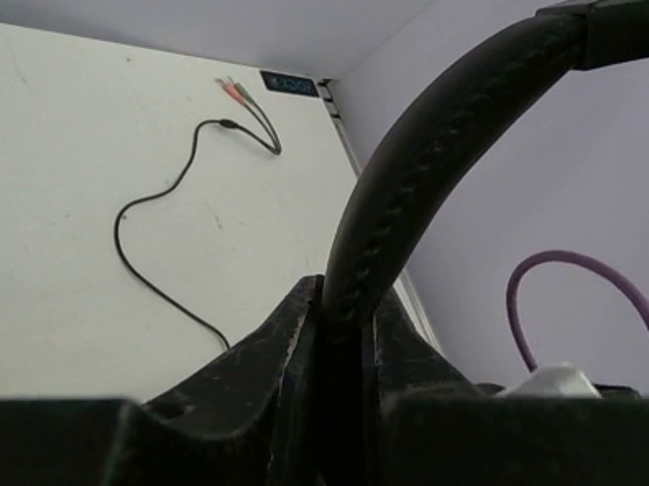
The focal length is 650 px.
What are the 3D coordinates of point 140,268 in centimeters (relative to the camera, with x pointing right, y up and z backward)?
(-17.6, -2.4, -63.5)

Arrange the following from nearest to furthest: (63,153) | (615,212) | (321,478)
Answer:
(321,478) → (63,153) → (615,212)

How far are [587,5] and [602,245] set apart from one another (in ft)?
2.49

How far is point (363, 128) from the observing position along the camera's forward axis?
3.326ft

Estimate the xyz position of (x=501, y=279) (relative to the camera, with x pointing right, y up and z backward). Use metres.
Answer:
(0.248, -0.051, -0.886)

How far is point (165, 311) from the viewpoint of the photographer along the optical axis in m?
0.63

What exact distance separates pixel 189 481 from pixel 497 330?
2.929ft

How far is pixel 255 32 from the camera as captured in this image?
831mm

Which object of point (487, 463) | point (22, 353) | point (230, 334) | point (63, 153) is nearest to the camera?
point (487, 463)

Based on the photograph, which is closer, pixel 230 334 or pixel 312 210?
pixel 230 334

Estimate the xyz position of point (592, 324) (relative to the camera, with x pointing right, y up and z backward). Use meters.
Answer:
(0.346, -0.105, -0.813)

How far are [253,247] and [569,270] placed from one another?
409 millimetres

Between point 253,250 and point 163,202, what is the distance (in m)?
0.12

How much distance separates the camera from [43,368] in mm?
535

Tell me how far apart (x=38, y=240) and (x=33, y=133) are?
112 millimetres

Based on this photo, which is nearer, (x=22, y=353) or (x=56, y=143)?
(x=22, y=353)

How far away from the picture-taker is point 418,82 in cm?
94.3

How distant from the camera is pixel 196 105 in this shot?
78.4 centimetres

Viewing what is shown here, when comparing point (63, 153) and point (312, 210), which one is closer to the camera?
point (63, 153)

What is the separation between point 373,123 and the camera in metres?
1.00

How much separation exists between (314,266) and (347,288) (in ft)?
2.26

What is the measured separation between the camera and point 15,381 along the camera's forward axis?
516 millimetres

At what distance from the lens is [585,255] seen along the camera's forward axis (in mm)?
809
